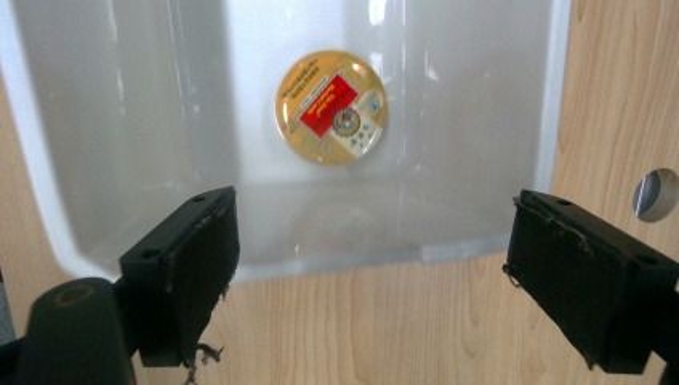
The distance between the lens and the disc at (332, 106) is 21.7 centimetres.
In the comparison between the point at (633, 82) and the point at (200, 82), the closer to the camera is the point at (200, 82).
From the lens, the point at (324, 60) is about 21.2 centimetres away.
